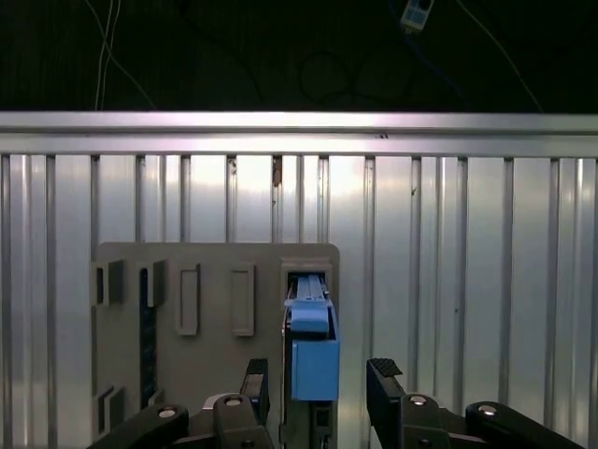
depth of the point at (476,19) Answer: Around 112.1 centimeters.
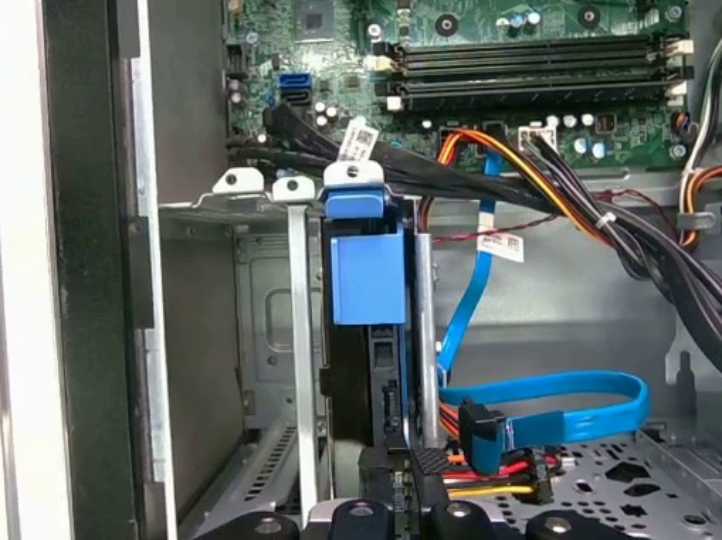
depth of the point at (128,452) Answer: Around 15.6 centimeters.
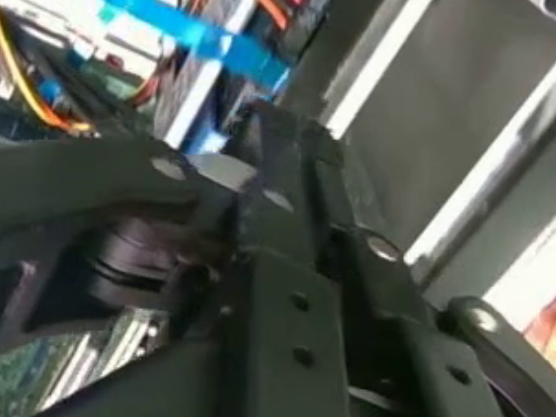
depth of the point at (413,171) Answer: Around 28.5 centimeters.
